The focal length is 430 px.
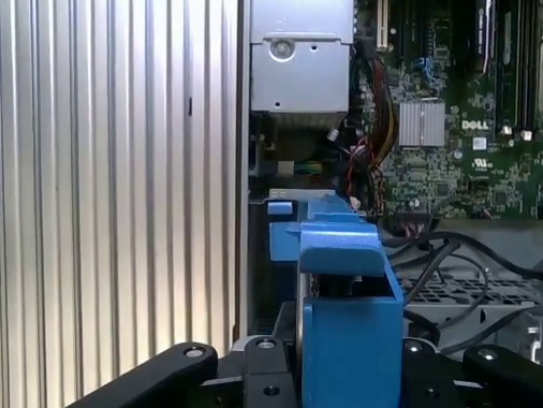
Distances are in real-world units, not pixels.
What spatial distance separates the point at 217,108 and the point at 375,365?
0.38 meters

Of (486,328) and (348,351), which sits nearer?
(348,351)

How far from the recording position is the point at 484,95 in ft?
1.32

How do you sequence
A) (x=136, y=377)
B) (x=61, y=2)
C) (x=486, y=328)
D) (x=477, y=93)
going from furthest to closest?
1. (x=61, y=2)
2. (x=477, y=93)
3. (x=486, y=328)
4. (x=136, y=377)

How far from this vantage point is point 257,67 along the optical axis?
0.879ft

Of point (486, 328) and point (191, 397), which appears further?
point (486, 328)

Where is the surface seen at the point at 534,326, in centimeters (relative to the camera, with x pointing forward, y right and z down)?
(27.8, 17.7, 8.3)

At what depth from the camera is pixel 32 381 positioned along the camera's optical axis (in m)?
0.46

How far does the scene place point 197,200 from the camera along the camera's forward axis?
447 millimetres

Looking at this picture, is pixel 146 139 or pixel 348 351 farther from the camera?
pixel 146 139

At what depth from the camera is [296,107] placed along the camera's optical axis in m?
0.27

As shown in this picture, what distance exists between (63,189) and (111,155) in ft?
0.20

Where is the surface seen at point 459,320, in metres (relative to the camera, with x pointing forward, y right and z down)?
(0.339, 0.153, 0.095)

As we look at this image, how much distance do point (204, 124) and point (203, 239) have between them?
120mm

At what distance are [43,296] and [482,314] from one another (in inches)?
16.69

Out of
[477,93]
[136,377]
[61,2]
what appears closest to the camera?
[136,377]

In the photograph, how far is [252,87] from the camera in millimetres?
269

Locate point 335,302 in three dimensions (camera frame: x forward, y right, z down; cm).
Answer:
(10.4, 1.6, 2.4)

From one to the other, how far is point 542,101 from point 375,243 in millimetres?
395

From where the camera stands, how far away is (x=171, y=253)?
449 millimetres

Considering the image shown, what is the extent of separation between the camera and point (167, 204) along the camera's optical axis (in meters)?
0.45

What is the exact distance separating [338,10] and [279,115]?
0.08 metres

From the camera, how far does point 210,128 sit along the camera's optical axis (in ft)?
1.46
